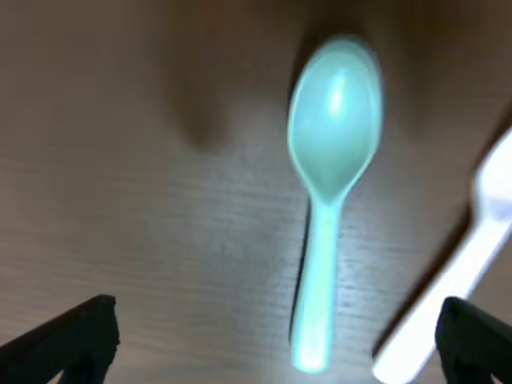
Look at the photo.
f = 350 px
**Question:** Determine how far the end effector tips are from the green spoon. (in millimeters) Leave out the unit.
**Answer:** 72

